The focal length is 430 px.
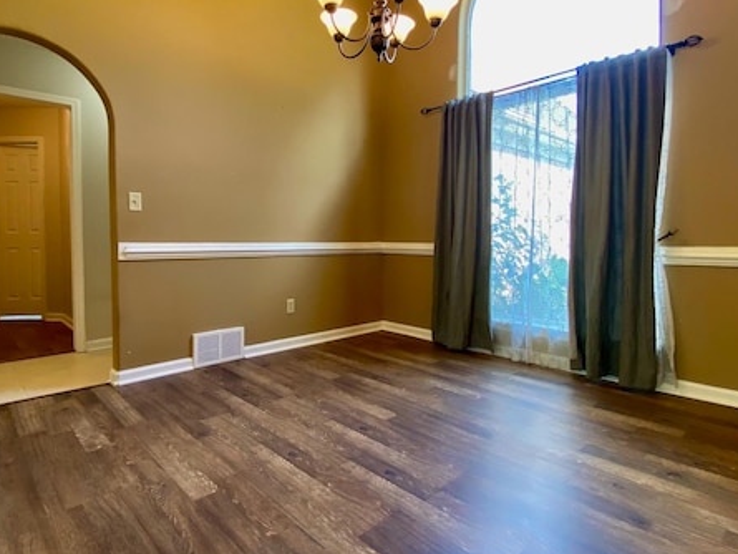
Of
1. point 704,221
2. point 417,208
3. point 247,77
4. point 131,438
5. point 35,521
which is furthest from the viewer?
point 417,208

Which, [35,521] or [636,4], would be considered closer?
[35,521]

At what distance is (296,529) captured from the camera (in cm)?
144

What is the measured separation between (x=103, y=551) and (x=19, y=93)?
367 centimetres

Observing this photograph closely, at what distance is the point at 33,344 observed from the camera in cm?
385

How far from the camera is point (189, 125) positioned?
295 cm

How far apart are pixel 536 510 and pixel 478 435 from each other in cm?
56

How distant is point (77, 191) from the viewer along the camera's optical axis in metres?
3.50

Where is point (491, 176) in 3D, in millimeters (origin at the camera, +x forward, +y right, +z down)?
(3349, 954, -791)

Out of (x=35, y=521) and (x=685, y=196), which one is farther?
(x=685, y=196)

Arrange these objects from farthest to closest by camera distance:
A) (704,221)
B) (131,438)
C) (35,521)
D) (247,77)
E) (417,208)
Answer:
(417,208) > (247,77) > (704,221) > (131,438) > (35,521)

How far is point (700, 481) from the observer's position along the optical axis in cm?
174

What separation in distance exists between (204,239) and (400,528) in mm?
2348

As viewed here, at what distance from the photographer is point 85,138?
3.57 m

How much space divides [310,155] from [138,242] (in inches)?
61.8

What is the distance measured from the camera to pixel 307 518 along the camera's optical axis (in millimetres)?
1504

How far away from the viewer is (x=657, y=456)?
6.30ft

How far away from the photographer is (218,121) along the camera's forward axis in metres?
3.08

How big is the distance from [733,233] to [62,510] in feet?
11.0

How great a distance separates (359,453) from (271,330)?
5.91ft

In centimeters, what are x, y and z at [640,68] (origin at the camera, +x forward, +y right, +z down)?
(256, 163, -126)

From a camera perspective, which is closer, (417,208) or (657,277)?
(657,277)

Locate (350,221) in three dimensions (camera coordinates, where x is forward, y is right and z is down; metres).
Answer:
(4.02, -0.17, -0.53)
